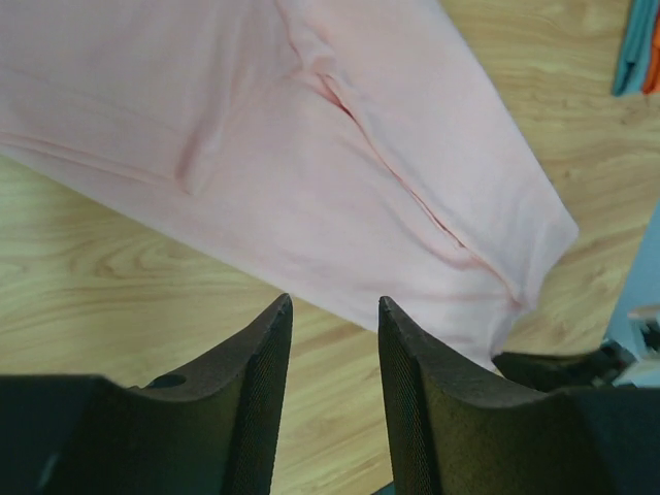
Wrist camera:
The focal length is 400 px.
From where this photo was taken, how far away is the spot at pixel (550, 94)? A rough figure will do. Answer: approximately 36 cm
Is the spot at pixel (22, 435) further away from the camera than the spot at pixel (619, 283)? Answer: nope
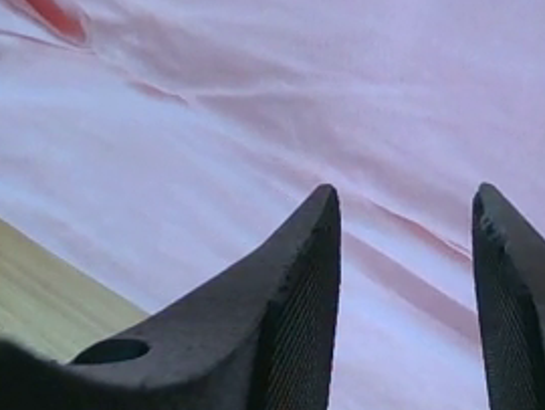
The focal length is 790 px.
From where this photo was taken, how far away is the spot at pixel (451, 172)? A rough figure will do. Answer: approximately 25 cm
Is the spot at pixel (49, 132) further away from the camera than the spot at pixel (489, 47)? Answer: yep
